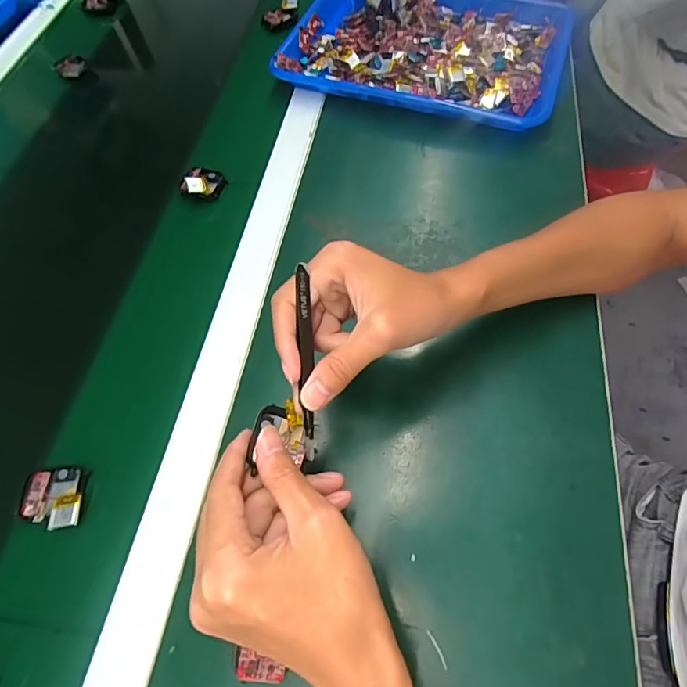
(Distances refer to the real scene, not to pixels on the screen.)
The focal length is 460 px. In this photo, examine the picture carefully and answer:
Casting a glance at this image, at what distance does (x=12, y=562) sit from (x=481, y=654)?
1.115 feet

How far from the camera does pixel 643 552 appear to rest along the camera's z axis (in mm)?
444

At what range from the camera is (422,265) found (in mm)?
423

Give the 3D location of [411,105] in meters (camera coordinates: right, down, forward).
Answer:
(0.078, -0.270, 0.500)

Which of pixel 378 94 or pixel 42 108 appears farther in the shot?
pixel 42 108

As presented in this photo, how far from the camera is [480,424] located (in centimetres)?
35.3

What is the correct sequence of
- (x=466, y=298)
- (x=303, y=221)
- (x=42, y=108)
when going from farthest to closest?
1. (x=42, y=108)
2. (x=303, y=221)
3. (x=466, y=298)

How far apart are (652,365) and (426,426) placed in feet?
3.24

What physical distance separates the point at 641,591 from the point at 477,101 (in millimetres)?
536

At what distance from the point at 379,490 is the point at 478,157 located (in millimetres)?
367

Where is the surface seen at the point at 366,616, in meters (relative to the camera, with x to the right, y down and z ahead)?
(0.012, 0.130, 0.226)

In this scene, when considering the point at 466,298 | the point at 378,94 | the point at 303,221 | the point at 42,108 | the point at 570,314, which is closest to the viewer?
the point at 466,298

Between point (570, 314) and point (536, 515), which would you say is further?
point (570, 314)

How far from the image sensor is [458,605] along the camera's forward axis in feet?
0.99

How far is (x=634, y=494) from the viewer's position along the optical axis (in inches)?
19.19

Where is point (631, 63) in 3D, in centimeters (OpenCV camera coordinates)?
(46.7, -45.3, 68.3)

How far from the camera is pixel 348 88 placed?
510 mm

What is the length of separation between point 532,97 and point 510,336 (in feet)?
1.02

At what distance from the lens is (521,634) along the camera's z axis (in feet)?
0.95

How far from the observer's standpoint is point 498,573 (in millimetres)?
306

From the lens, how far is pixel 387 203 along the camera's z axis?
466mm

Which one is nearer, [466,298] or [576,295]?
[466,298]

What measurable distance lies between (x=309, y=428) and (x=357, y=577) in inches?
3.50
